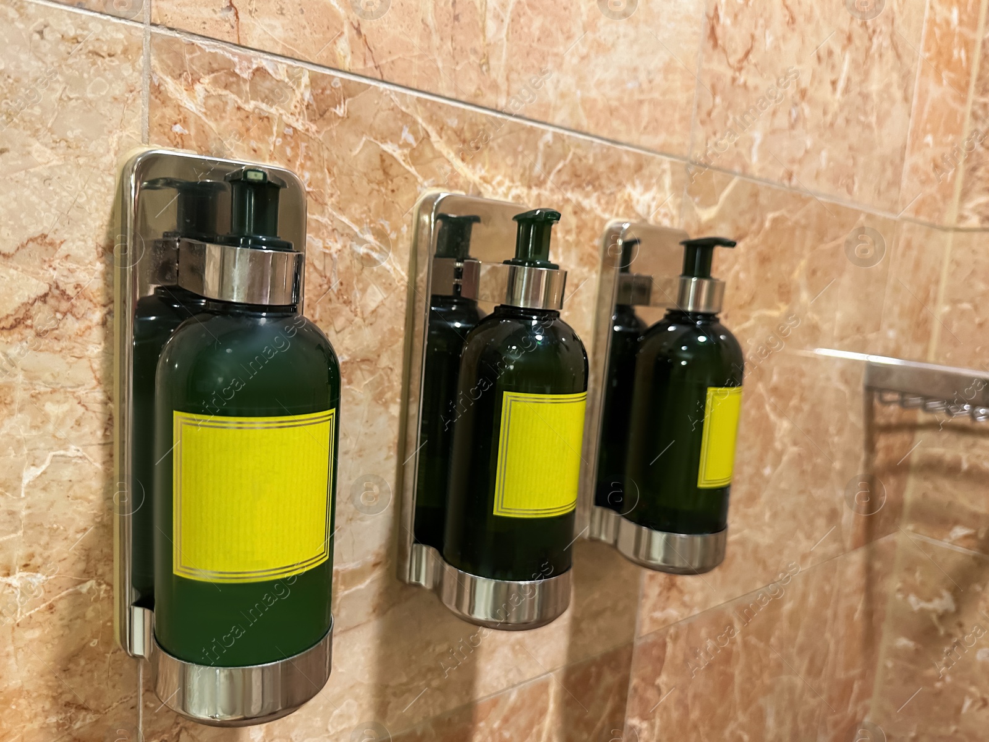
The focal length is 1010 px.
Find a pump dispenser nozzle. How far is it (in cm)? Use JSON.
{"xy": [254, 210], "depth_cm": 36.7}
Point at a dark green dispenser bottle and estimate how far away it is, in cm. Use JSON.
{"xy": [245, 452], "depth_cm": 35.1}
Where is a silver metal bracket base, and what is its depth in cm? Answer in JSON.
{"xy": [241, 686], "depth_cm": 36.4}
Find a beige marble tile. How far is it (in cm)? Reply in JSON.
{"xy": [802, 386], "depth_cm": 76.5}
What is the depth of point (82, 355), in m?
0.384
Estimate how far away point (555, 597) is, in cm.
46.5
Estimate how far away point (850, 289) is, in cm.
79.8
